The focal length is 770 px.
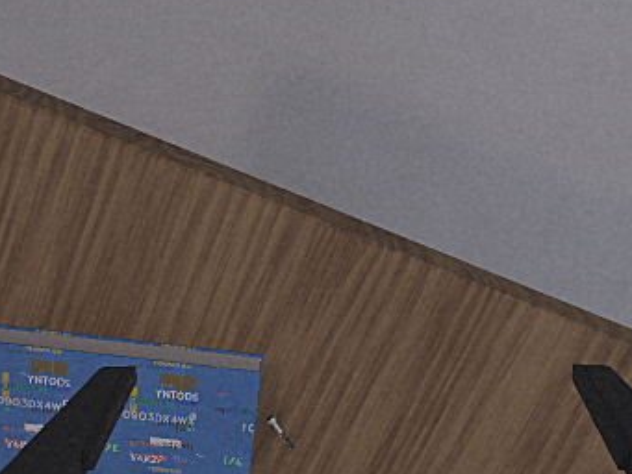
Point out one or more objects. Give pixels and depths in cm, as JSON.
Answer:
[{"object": "book", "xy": [141, 473], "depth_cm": 45.6}, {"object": "bolt", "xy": [273, 421], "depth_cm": 45.7}]

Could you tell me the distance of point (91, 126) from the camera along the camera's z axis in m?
0.40

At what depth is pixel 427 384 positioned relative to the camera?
1.480ft

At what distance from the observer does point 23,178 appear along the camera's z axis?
0.41 m

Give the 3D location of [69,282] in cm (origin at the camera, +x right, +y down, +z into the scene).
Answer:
(-13.6, 2.5, 43.2)

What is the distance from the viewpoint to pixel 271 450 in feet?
1.55

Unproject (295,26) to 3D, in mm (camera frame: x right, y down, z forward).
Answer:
(-26, -271, 976)

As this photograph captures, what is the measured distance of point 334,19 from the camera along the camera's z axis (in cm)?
97.1

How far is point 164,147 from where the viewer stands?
41.9 centimetres

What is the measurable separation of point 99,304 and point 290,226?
11.7cm

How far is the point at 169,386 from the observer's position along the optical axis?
43.4 cm

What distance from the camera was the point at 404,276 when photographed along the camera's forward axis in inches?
16.74
